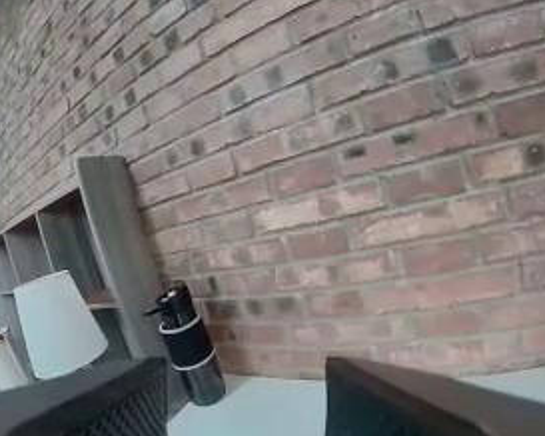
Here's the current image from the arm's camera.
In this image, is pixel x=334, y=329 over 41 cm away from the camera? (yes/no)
Yes
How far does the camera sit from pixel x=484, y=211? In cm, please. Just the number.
40.4
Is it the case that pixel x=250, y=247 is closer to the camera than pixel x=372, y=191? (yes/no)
No
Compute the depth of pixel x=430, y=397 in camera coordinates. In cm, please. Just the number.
6.8
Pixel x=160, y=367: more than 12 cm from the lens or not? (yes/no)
No
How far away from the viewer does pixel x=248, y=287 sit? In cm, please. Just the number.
60.4
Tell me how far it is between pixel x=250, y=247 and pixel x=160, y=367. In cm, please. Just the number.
48.8
